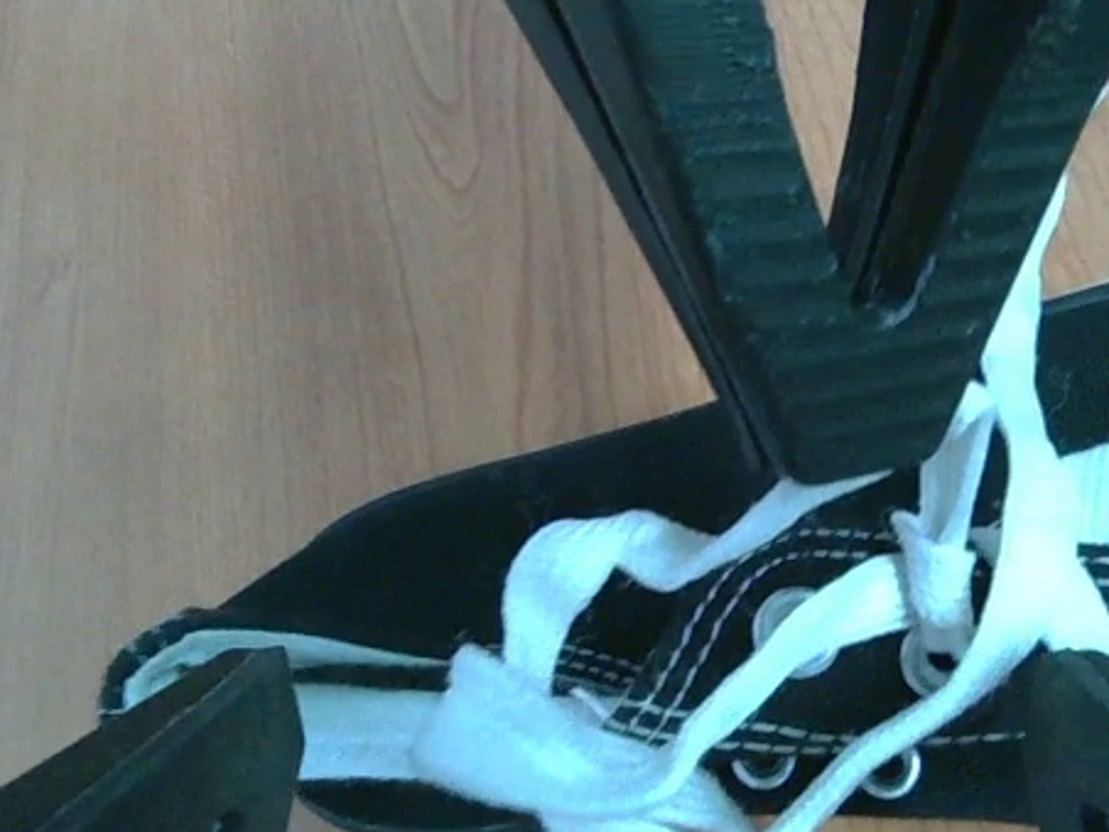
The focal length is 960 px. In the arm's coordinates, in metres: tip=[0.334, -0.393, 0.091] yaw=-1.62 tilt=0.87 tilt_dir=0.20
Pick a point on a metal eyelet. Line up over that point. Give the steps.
Metal eyelet: at (761, 774)
Going straight down, the gripper lands at: (703, 721)
Error right in the image: about 0.004 m
Error up in the image: about -0.006 m
Image right, in the arm's axes = (cos(yaw), sin(yaw)) = (cos(-1.62), sin(-1.62)) = (-0.049, -0.999)
Image up, in the arm's axes = (-sin(yaw), cos(yaw)) = (0.999, -0.049)
Move = error right * image right + error up * image up = 0.004 * (-0.049, -0.999) + (-0.006) * (0.999, -0.049) = (-0.006, -0.004) m
New position = tip + move = (0.334, -0.393) + (-0.006, -0.004) = (0.328, -0.397) m
Length of the move = sqrt((-0.006)^2 + (-0.004)^2) = 0.007 m
Lined up before moving (within 0.02 m)? 0.007 < 0.02, so yes
